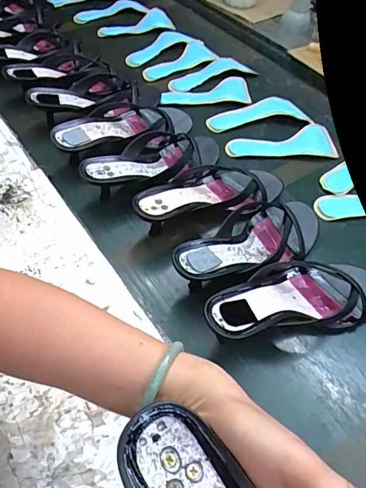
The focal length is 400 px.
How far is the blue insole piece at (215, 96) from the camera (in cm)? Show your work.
Edges: (161, 95), (249, 93)
Physical span ≈ 18.9 cm
Span in the image = √((249 - 161)² + (95 - 93)²) = 88 px
Depth = focal length · physical span / span in the image = 400 · 18.9 / 88 = 85.9 cm
